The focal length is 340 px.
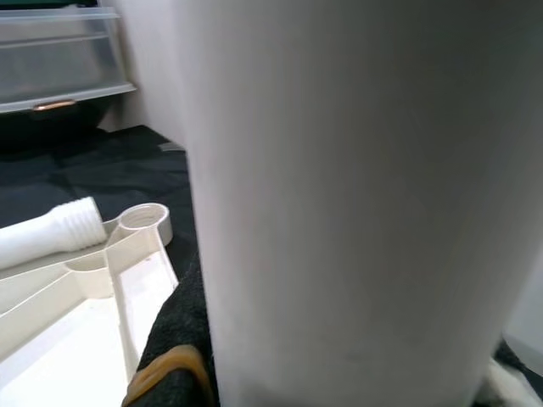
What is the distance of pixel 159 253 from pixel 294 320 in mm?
322

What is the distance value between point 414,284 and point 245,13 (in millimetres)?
44

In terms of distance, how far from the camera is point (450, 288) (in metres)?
0.052

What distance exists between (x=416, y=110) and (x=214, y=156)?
2.9 cm

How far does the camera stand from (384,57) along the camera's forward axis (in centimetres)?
4.0

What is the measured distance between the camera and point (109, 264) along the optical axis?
319 mm

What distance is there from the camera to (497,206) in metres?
0.047

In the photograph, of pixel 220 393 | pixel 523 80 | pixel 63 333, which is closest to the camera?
pixel 523 80

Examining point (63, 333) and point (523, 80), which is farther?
point (63, 333)

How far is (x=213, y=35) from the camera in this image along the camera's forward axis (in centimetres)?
4.6

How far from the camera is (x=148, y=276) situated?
0.324m

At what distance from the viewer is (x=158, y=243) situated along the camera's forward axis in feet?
1.174

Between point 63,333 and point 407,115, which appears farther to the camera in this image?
point 63,333

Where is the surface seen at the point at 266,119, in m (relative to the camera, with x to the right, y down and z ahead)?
(-0.001, -0.011, 0.046)

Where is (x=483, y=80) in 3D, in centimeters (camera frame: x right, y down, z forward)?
(2.5, -1.4, 4.1)

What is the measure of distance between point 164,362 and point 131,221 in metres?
0.346

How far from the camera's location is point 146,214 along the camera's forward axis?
1.280ft
